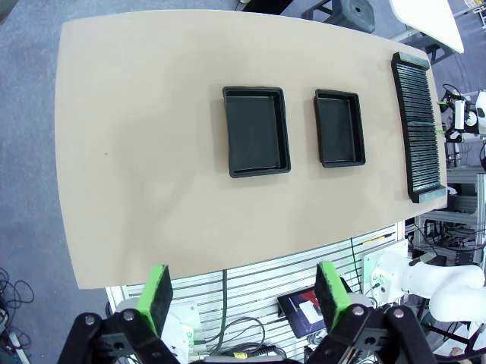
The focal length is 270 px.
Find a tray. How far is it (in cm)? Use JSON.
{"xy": [255, 109], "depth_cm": 59.1}
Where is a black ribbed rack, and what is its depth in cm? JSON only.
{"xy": [408, 68], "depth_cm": 72.9}
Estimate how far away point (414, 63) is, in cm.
71.0
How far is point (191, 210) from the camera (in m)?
0.556
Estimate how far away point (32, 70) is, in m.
1.085
